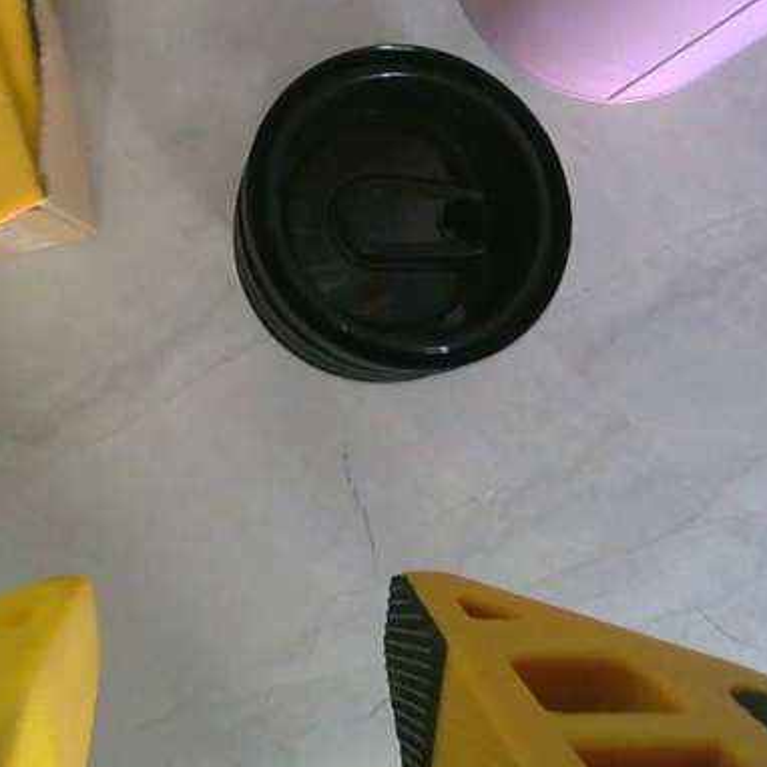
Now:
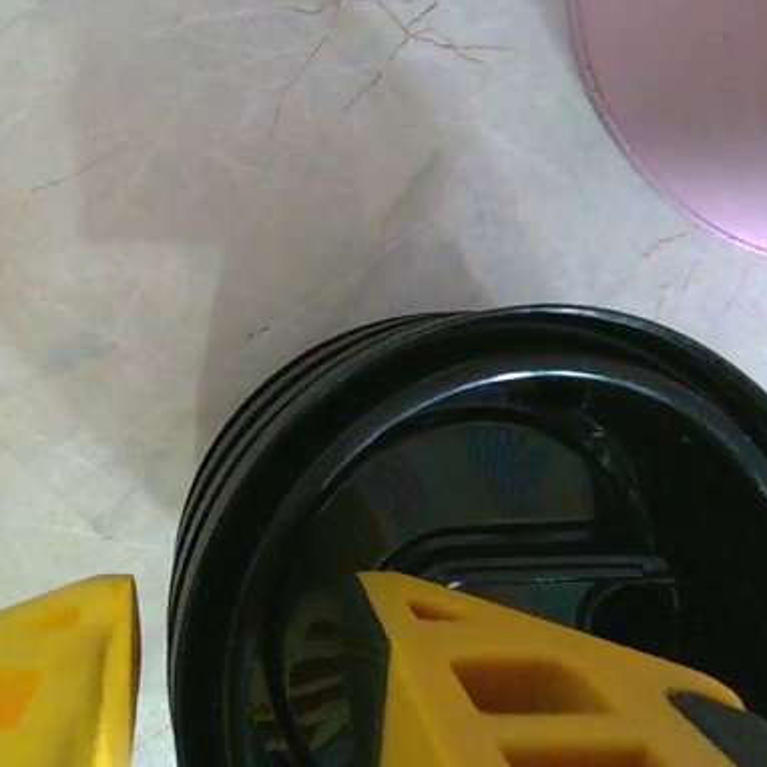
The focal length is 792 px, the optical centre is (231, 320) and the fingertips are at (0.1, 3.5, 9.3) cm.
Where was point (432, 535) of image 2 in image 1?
[366, 176]
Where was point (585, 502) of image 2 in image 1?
[444, 172]
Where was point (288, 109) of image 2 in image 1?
[306, 9]
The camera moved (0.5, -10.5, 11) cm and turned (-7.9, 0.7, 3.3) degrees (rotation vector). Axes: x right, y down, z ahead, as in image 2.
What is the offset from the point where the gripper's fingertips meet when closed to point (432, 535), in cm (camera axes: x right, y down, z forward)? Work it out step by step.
Same point in image 1: (366, 176)
Lens distortion: small
Without the rotation = (366, 176) rotated by (7.9, -0.7, -3.3) degrees = (349, 52)
Parallax in y = 52 - 535 = -483 px
Pixels from centre = 52 - 320 = -268 px
Depth = (focal length · move down - pixels from centre · move ahead) / parallax = (792 · (-10.5) - (-268) · 11) / (-483) = (-8316 - (-2948)) / (-483) = -5368 / (-483) = 11.1 cm
Right of the camera = (x - centre x) · depth / focal length = (432 - 231) · 11.1 / 792 = 2.8 cm
Down from the camera = (y - centre y) · depth / focal length = (535 - 320) · 11.1 / 792 = 3.0 cm
From the fingertips = (right, down, depth) - fingertips = (2.8, 3.0, 11.1) - (0.1, 3.5, 9.3) = (2.7, -0.5, 1.8) cm
Between the fingers? no
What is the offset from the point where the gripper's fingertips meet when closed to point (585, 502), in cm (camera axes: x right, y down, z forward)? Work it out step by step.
Same point in image 1: (444, 172)
Lens distortion: small
Without the rotation = (444, 172) rotated by (7.9, -0.7, -3.3) degrees = (429, 44)
Parallax in y = 44 - 502 = -458 px
Pixels from centre = 44 - 320 = -276 px
Depth = (focal length · move down - pixels from centre · move ahead) / parallax = (792 · (-10.5) - (-276) · 11) / (-458) = (-8316 - (-3036)) / (-458) = -5280 / (-458) = 11.5 cm
Right of the camera = (x - centre x) · depth / focal length = (585 - 231) · 11.5 / 792 = 5.1 cm
Down from the camera = (y - centre y) · depth / focal length = (502 - 320) · 11.5 / 792 = 2.6 cm
From the fingertips = (right, down, depth) - fingertips = (5.1, 2.6, 11.5) - (0.1, 3.5, 9.3) = (5.0, -0.9, 2.2) cm
Between the fingers? no
